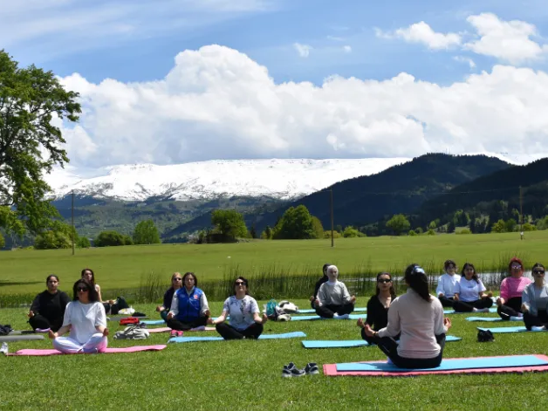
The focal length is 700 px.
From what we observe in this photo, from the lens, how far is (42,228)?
4113 cm

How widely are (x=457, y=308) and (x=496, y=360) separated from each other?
8907 millimetres

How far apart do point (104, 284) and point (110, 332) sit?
934 inches

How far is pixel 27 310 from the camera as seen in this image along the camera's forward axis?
23807 mm

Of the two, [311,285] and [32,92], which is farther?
[32,92]

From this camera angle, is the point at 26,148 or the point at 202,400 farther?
the point at 26,148

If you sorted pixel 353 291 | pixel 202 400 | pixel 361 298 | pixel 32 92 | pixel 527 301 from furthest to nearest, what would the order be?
pixel 32 92 → pixel 353 291 → pixel 361 298 → pixel 527 301 → pixel 202 400

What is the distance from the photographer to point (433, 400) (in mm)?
7720

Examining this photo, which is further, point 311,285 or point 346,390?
point 311,285

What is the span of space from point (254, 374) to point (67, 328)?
432 centimetres

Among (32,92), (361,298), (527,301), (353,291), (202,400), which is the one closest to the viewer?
(202,400)

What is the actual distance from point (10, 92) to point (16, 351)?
29.1 m

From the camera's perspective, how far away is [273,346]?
1255 centimetres

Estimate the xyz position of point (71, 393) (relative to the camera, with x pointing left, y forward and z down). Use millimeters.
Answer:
(2539, 8900, 2351)

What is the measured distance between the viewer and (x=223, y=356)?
11.6 metres

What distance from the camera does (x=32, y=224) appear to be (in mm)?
40101

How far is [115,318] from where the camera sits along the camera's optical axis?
19211 millimetres

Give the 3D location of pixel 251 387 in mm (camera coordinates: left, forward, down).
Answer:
(276, 8789, 2277)

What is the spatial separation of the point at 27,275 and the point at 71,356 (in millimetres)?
35546

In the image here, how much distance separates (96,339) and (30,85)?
1286 inches

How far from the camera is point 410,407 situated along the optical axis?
7.46 metres

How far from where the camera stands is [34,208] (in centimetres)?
4013

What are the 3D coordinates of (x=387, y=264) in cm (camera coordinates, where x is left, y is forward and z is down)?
(-783, 4803, 408)
